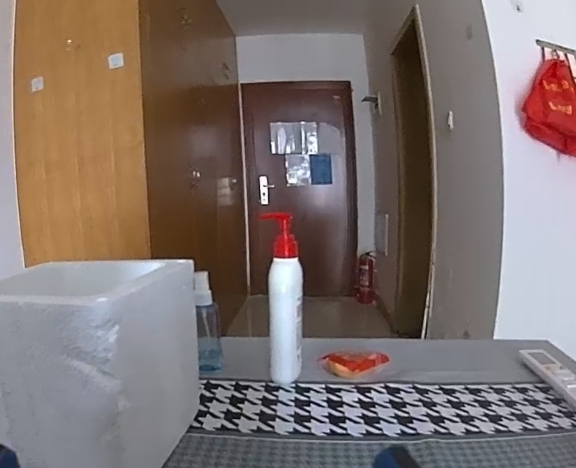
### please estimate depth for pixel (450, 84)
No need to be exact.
177 cm

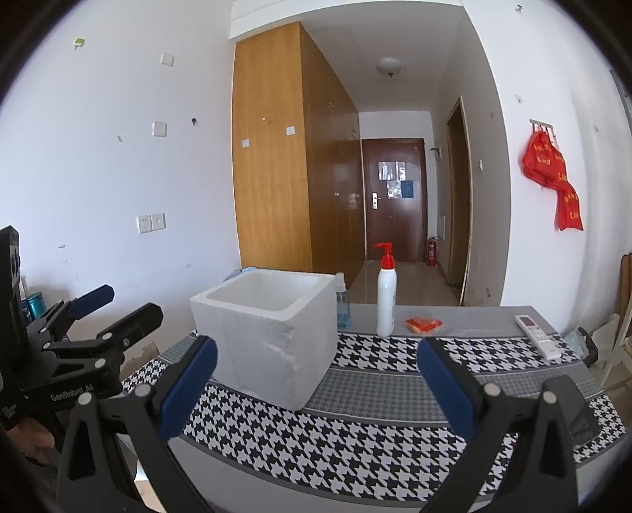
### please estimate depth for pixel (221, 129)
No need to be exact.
143 cm

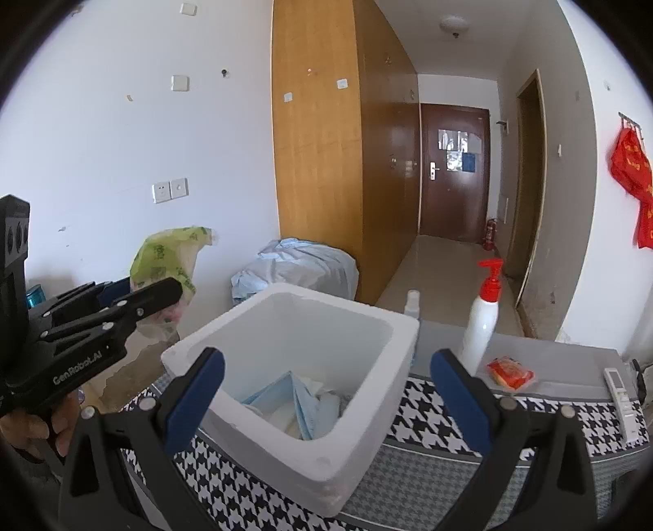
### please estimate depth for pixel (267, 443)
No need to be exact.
12 cm

